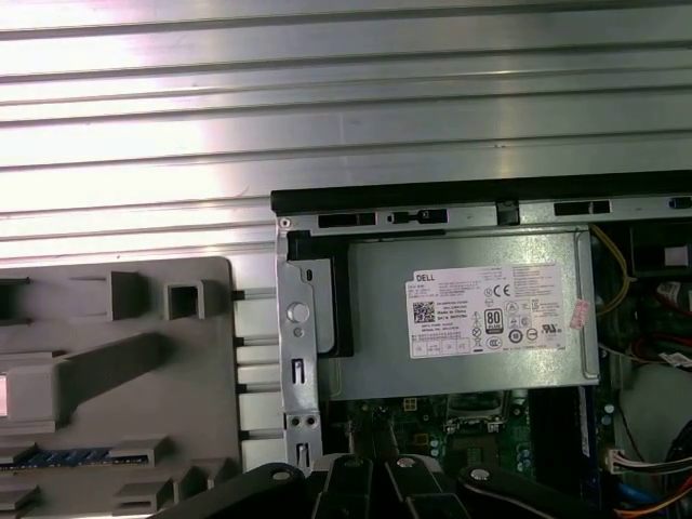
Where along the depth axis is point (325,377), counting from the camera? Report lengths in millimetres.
207 millimetres
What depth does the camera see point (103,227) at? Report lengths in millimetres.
369 millimetres
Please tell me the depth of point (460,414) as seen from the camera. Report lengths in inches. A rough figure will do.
14 inches
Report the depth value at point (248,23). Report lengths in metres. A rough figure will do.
0.37 metres
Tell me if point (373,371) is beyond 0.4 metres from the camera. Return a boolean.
False
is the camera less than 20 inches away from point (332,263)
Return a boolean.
True
